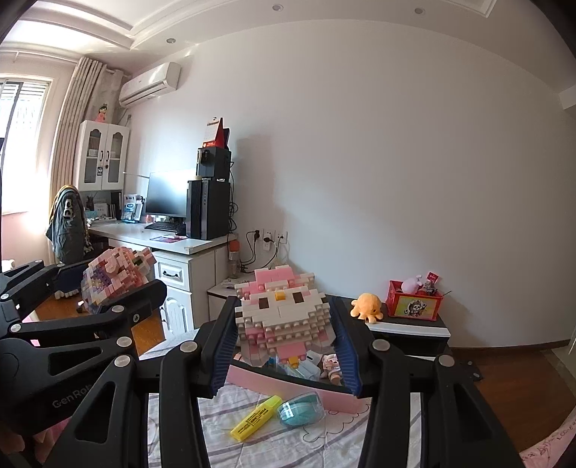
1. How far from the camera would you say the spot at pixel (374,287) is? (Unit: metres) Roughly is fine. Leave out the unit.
1.45
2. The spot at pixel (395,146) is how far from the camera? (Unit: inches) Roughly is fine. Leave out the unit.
52
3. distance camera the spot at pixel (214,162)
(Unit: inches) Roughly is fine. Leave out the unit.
53
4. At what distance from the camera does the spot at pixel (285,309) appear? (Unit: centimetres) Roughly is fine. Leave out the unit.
9
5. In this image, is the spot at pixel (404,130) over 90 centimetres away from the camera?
yes
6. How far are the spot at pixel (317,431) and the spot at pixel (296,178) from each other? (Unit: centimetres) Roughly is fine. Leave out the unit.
143
